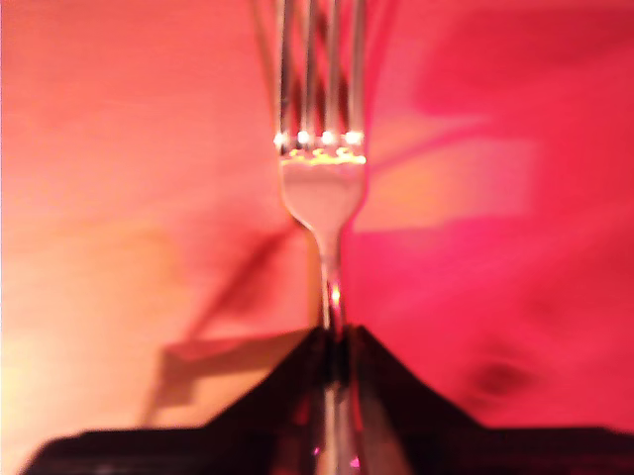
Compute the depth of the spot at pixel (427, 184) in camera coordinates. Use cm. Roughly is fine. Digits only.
15
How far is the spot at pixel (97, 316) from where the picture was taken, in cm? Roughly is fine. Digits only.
14
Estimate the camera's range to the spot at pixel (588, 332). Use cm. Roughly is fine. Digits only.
16
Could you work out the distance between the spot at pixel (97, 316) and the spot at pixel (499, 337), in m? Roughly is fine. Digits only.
0.13
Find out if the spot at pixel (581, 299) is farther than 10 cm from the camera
yes
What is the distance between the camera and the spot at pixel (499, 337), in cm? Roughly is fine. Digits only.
15
